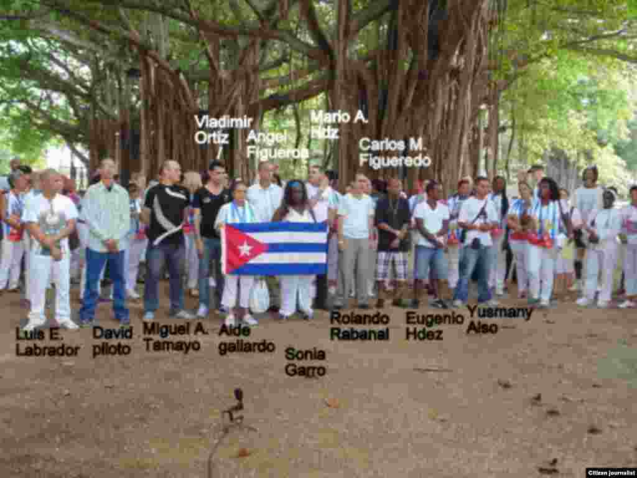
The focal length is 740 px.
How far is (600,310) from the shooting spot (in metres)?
8.27

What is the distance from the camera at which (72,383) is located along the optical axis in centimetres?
491

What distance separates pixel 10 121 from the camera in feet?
90.6

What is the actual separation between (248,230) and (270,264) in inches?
15.3

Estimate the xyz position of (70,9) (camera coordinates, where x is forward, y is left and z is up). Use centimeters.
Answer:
(1266, 424, 394)

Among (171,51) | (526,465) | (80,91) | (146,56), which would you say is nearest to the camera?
(526,465)

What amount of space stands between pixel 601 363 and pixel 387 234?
283 centimetres

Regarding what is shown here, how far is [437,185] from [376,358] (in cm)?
279

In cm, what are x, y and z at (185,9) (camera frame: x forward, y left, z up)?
(1117, 201, 347)

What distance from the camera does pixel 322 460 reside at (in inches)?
142

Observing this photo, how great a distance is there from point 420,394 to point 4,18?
39.8 feet

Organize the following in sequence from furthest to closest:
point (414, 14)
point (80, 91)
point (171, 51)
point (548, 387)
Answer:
point (80, 91), point (171, 51), point (414, 14), point (548, 387)

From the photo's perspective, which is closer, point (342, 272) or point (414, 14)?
point (342, 272)

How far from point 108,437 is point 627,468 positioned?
260cm

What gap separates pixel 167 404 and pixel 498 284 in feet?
18.7

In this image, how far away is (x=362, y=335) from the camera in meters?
6.54

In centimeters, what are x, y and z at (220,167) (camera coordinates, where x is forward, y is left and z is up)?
(732, 97, 70)

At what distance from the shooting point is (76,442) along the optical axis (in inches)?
149

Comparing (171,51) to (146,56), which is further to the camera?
(171,51)

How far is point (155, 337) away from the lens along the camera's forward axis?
6258 mm

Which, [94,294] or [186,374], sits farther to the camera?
[94,294]

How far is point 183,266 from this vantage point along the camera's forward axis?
7266 mm

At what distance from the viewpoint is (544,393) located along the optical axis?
4.89 meters
